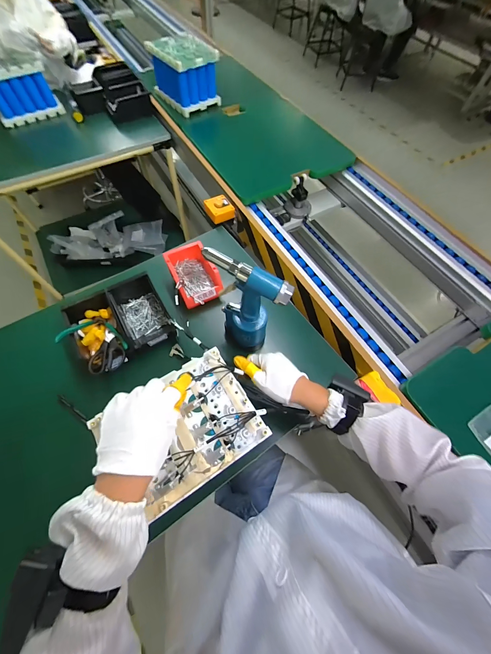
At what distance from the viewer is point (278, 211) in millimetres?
1054

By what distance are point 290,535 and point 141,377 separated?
44.9 cm

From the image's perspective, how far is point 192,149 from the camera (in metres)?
1.01

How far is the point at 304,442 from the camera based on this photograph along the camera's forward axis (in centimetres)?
139.8

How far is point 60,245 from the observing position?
144.0 cm

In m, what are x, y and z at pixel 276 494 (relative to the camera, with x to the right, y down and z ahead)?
(0.065, 0.350, 0.535)

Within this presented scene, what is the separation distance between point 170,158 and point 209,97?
0.30 m

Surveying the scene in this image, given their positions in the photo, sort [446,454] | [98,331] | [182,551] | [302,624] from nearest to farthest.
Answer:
[302,624] < [446,454] < [182,551] < [98,331]

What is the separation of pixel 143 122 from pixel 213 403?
54.77 inches

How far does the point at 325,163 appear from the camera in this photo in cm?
110.0

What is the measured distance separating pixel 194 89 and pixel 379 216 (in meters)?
0.92

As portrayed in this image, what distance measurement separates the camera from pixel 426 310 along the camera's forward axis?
106.8 cm

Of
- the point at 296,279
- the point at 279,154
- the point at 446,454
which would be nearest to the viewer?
the point at 446,454

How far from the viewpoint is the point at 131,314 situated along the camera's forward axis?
674 millimetres

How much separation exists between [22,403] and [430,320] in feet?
4.73

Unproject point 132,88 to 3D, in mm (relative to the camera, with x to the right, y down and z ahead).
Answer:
(-512, -1079, 1158)

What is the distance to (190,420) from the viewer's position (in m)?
0.42

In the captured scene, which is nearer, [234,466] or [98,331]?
[234,466]

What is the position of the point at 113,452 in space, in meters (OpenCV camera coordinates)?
(-0.151, 0.144, 0.293)

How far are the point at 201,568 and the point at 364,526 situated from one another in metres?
0.29

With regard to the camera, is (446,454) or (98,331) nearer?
(446,454)

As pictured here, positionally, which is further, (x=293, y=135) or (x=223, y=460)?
(x=293, y=135)

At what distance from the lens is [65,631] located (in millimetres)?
238
